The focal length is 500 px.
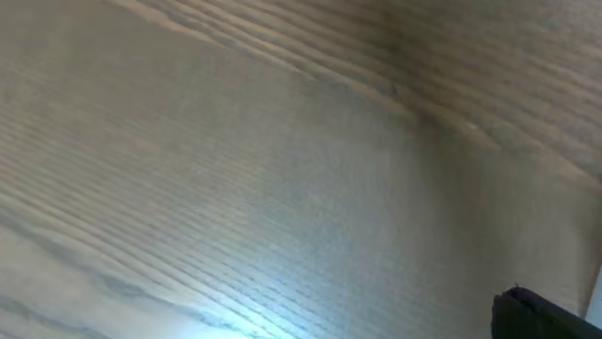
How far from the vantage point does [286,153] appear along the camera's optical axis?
366 millimetres

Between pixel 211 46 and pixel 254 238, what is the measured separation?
14.9cm

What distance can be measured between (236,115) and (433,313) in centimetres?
19.6

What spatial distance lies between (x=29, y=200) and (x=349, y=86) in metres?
0.26

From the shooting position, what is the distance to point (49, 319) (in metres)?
0.36

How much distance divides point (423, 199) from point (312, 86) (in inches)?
4.46

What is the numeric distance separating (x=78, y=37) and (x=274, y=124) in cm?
17.4

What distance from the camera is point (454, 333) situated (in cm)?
35.4

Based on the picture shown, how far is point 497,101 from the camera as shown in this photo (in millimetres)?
365

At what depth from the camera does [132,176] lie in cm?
36.7

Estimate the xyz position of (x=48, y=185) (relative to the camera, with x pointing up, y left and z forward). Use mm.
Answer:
(-13, 196, 368)

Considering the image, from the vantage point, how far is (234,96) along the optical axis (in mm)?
370

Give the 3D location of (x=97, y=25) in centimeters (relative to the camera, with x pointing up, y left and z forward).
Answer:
(11.6, 16.3, 37.7)

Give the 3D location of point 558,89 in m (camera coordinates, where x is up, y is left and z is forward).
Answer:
(0.057, -0.180, 0.365)

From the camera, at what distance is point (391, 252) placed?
0.36m

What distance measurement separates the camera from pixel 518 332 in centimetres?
9.1

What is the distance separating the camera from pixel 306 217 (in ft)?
1.19

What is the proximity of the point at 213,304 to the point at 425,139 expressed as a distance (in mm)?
192
